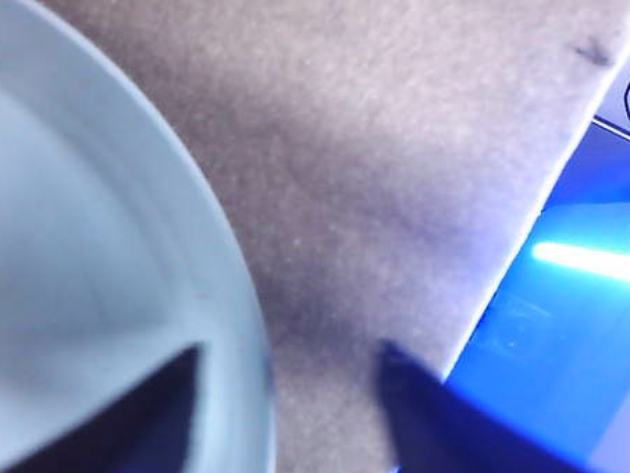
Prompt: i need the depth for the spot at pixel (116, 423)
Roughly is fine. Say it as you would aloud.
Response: Nine centimetres

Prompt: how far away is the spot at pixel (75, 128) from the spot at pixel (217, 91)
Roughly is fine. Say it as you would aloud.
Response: Three centimetres

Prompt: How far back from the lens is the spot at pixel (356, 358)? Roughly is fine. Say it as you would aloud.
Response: Fifteen centimetres

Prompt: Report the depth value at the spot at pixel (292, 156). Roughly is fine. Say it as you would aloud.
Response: Fourteen centimetres

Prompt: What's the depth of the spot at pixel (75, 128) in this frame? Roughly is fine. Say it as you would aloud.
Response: Thirteen centimetres

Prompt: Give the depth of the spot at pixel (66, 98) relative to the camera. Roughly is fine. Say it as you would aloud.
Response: Thirteen centimetres

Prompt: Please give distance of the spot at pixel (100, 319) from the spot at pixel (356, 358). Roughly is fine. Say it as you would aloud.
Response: Six centimetres

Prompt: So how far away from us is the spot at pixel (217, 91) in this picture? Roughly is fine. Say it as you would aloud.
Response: Fourteen centimetres

